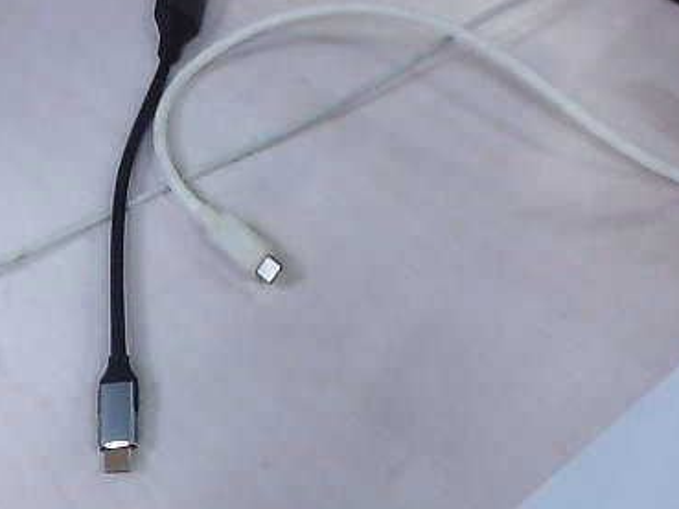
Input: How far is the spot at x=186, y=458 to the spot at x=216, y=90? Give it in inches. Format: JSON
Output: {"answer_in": 6.1}
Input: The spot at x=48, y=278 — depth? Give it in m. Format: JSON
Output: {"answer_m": 0.282}
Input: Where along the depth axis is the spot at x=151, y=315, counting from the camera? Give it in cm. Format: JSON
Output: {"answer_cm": 27.6}
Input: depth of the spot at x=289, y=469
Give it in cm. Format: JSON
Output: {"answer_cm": 24.9}
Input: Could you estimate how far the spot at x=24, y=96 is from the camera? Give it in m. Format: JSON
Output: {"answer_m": 0.329}
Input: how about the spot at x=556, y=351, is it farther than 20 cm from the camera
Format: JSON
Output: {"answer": true}
